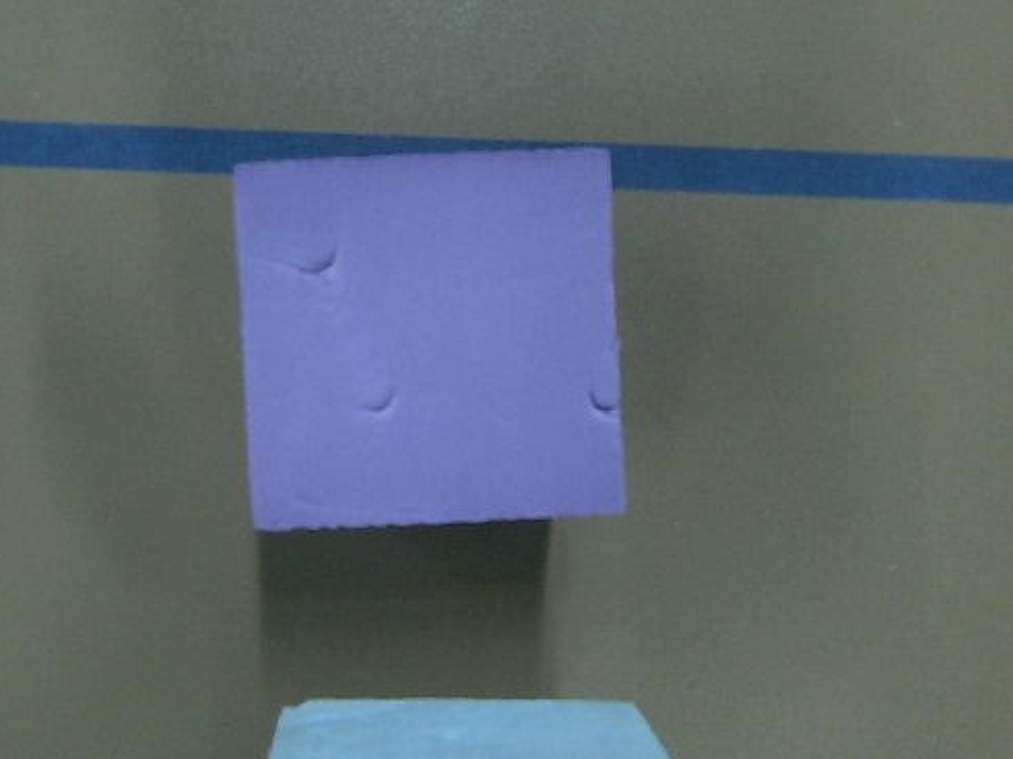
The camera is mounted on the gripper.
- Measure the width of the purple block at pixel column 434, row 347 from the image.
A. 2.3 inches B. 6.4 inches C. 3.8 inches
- A.
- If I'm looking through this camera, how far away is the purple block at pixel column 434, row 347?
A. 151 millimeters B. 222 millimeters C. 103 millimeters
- A.
